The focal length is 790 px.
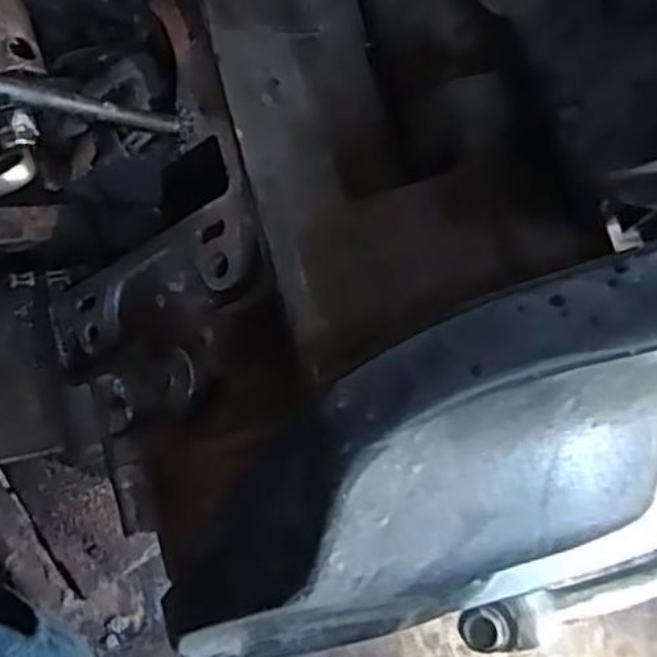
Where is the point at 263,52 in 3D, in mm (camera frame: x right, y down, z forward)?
(-20, -82, 230)

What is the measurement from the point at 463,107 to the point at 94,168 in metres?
0.10

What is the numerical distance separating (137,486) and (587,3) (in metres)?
0.18

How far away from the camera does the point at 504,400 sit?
0.559ft

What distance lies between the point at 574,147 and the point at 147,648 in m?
0.57

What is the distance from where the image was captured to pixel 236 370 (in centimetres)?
21.4

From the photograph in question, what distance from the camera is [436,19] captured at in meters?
0.23

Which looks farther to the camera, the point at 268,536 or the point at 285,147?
the point at 285,147

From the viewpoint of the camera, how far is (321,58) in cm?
24.2

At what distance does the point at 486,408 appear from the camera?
170 mm

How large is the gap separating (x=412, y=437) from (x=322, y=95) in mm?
118

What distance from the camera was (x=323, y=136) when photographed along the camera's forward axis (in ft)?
0.76

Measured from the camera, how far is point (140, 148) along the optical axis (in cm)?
22.3

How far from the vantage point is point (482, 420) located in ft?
0.56

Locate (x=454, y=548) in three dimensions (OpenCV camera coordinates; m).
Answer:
(0.026, 0.048, 0.184)

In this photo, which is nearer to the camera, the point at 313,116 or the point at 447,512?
the point at 447,512

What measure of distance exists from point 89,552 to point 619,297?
28.8 centimetres

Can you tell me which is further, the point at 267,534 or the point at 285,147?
the point at 285,147

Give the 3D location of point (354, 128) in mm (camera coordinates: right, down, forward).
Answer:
(6, -60, 238)

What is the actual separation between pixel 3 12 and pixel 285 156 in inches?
3.81

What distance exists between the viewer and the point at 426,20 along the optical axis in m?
0.24
